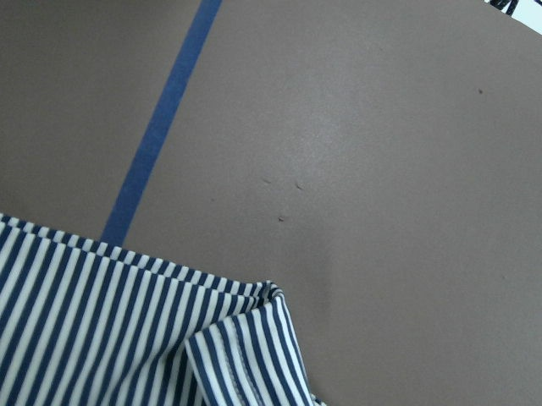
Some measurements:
- how far is pixel column 470, row 57 from pixel column 362, row 112 in real life
1: 17.0cm
2: 10.7cm
- 2
- please estimate depth for pixel column 271, row 127
1: 21.4cm
2: 14.8cm
- 1
- Could you figure out which of pixel column 228, row 179 and pixel column 470, row 57 is farther away?
1: pixel column 228, row 179
2: pixel column 470, row 57
- 2
